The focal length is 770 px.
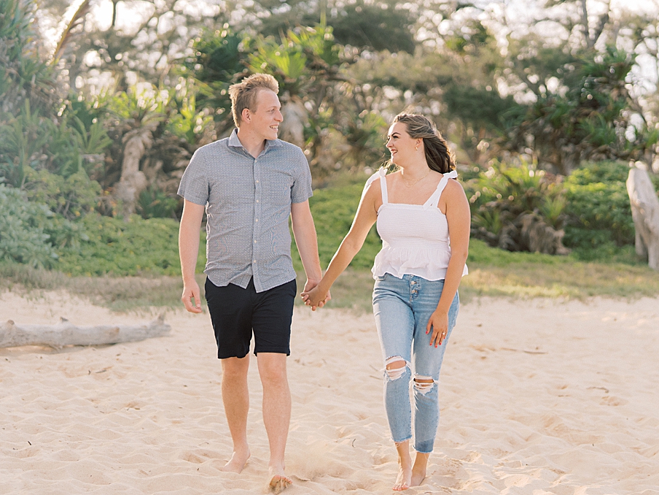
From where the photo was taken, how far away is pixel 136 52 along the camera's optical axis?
2604 cm

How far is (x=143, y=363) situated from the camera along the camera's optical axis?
648 centimetres

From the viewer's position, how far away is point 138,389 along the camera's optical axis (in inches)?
223

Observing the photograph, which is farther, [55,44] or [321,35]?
[321,35]

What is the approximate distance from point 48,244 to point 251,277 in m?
9.13

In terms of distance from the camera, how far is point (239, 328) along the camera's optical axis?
361 cm

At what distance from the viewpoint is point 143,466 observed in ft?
13.2

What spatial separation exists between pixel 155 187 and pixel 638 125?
14.4 meters

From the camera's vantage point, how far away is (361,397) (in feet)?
18.4

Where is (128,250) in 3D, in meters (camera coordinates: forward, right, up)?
(12.61, -3.27, -0.05)

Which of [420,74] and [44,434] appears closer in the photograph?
[44,434]

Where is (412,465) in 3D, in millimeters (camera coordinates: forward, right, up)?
(3842, 420, -1092)

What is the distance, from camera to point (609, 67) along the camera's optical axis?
2033 cm

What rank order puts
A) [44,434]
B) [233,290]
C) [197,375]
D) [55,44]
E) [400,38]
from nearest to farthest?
[233,290] < [44,434] < [197,375] < [55,44] < [400,38]

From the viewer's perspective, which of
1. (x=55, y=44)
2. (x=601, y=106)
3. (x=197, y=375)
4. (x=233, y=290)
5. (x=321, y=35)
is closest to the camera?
(x=233, y=290)

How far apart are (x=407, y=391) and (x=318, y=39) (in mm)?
14109

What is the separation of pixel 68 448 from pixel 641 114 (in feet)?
73.7

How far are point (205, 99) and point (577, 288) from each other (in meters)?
9.23

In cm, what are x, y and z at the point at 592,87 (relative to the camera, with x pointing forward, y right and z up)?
(2058, 716, 434)

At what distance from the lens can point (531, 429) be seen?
4.88 metres

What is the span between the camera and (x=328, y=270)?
3601 millimetres

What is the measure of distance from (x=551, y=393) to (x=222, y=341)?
308 cm

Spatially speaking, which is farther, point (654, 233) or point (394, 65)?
point (394, 65)
